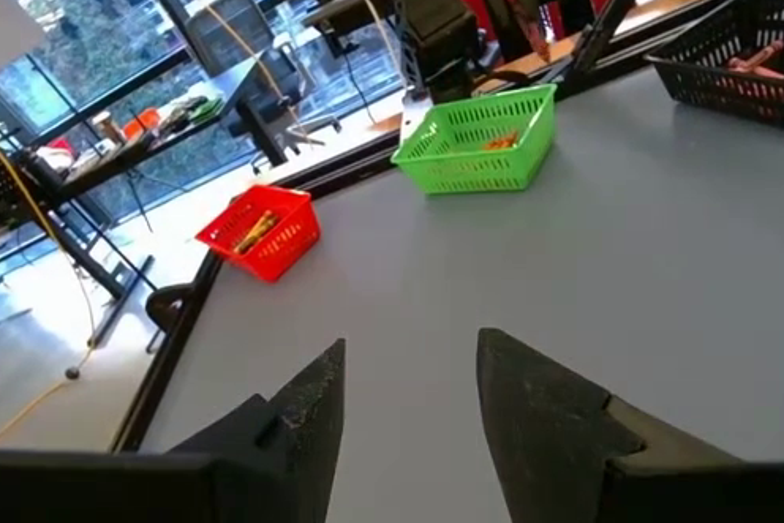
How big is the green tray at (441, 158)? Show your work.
Actual span ≈ 16.9 cm
Edges: (392, 162), (554, 133)
Span in the image = sqrt((554 - 392)^2 + (162 - 133)^2) = 165 px
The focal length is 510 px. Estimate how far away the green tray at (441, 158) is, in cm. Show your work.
Depth = focal length * actual span / span in the image = 510 * 16.9 / 165 = 52.2 cm
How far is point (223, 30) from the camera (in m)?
3.087
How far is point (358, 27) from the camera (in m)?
1.020
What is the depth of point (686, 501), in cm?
4.5
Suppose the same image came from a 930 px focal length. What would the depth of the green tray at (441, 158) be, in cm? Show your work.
Depth = focal length * actual span / span in the image = 930 * 16.9 / 165 = 95.3 cm
